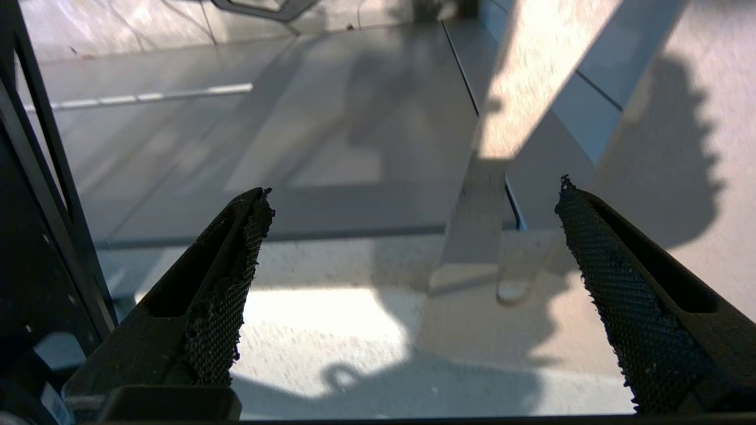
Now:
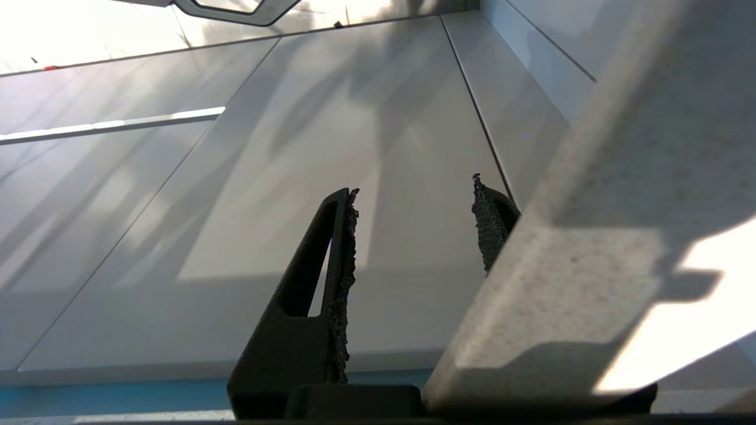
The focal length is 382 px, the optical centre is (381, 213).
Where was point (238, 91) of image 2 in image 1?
[262, 74]
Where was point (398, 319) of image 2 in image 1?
[396, 210]
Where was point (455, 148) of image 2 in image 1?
[445, 112]
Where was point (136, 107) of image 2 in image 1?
[172, 85]
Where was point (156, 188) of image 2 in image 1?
[198, 137]
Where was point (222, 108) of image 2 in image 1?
[250, 85]
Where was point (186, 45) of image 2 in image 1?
[212, 40]
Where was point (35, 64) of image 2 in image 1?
[74, 53]
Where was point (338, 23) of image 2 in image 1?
[349, 25]
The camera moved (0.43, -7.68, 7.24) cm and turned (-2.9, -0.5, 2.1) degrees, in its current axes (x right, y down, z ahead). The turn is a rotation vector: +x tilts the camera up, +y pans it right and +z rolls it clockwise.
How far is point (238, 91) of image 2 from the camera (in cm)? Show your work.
Match in image 1: (262, 74)
Lens distortion: small
Corrected for the turn = (262, 74) rotated by (2.9, 0.5, -2.1) degrees = (258, 57)
Disparity in y = 57 - 91 = -34 px
Pixels from centre = 57 - 213 = -156 px
Depth = (focal length * move down - pixels from centre * move ahead) / disparity = (382 * (-7.68) - (-156) * 7.24) / (-34) = (-2933.76 - (-1129.44)) / (-34) = -1804.32 / (-34) = 53.1 cm
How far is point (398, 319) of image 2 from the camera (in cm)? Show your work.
Match in image 1: (396, 210)
Lens distortion: small
Corrected for the turn = (396, 210) rotated by (2.9, 0.5, -2.1) degrees = (399, 190)
Disparity in y = 190 - 319 = -129 px
Pixels from centre = 190 - 213 = -23 px
Depth = (focal length * move down - pixels from centre * move ahead) / disparity = (382 * (-7.68) - (-23) * 7.24) / (-129) = (-2933.76 - (-166.52)) / (-129) = -2767.24 / (-129) = 21.5 cm
